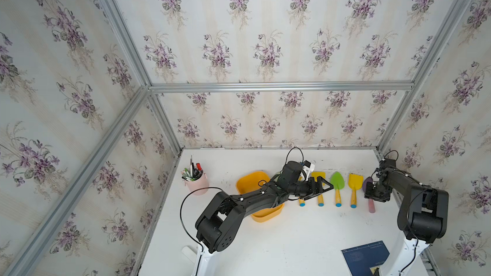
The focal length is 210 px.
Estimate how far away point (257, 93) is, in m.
1.027
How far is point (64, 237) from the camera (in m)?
0.591
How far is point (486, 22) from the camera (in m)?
0.690
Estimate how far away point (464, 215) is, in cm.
77.1
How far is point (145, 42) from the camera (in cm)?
83.0
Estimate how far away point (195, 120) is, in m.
1.122
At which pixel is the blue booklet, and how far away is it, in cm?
(358, 260), 83.5 cm
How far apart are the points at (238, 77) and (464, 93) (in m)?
0.881
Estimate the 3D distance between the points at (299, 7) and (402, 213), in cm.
77.8
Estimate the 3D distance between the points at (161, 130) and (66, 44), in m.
0.536
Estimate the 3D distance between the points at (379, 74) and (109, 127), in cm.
110.9
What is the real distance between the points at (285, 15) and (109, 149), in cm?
77.6
